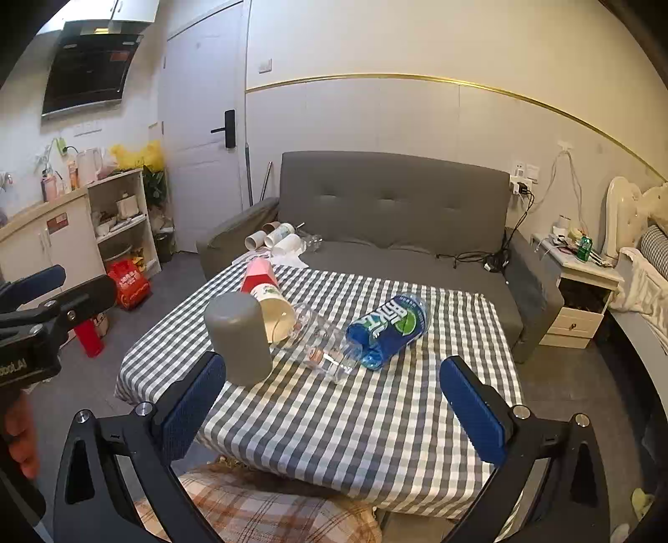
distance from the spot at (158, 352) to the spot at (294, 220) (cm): 106.6
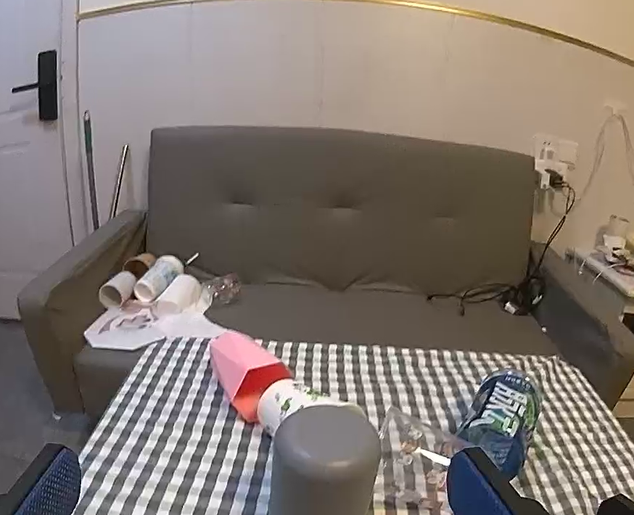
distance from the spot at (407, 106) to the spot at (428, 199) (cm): 28.8
